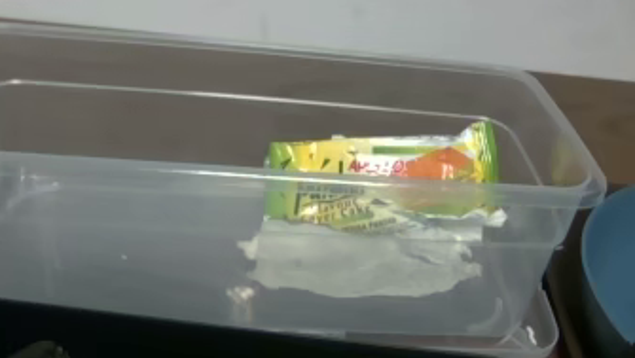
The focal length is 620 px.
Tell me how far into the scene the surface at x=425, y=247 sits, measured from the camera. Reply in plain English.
The depth is 27.0 cm.
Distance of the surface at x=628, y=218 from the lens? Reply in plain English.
Estimated at 34.5 cm.
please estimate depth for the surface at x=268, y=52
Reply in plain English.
About 35.2 cm from the camera.
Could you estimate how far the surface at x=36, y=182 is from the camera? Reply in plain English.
It's 24.7 cm away.
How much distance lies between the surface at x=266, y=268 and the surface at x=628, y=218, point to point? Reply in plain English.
Close to 21.2 cm.
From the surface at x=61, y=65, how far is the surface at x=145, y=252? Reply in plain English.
Straight line: 14.2 cm.
